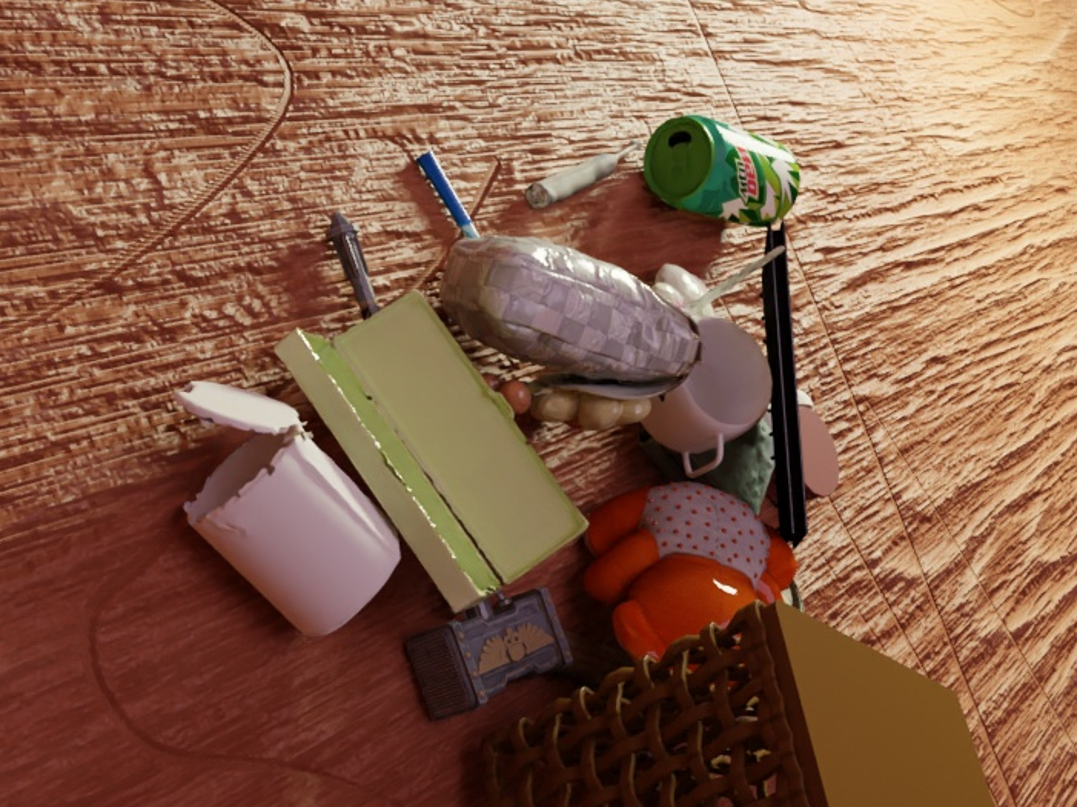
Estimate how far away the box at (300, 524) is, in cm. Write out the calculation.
Edges: (173, 392), (375, 594)
Real span ≈ 15.4 cm
Span in the image = √((375 − 173)² + (594 − 392)²) = 286 px
Focal length ≈ 1410 px
Depth = focal length × real span ÷ span in the image = 1410 × 15.4 ÷ 286 = 75.9 cm
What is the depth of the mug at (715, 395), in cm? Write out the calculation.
Edges: (758, 343), (687, 476)
Real span ≈ 11.3 cm
Span in the image = √((758 − 687)² + (476 − 343)²) = 151 px
Depth = focal length × real span ÷ span in the image = 1410 × 11.3 ÷ 151 = 105.5 cm
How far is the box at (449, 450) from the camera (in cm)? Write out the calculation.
Edges: (356, 325), (526, 574)
Real span ≈ 18.0 cm
Span in the image = √((526 − 356)² + (574 − 325)²) = 301 px
Depth = focal length × real span ÷ span in the image = 1410 × 18.0 ÷ 301 = 84.3 cm
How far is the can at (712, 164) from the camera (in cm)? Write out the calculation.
Edges: (644, 150), (799, 190)
Real span ≈ 14.4 cm
Span in the image = √((799 − 644)² + (190 − 150)²) = 160 px
Depth = focal length × real span ÷ span in the image = 1410 × 14.4 ÷ 160 = 126.9 cm
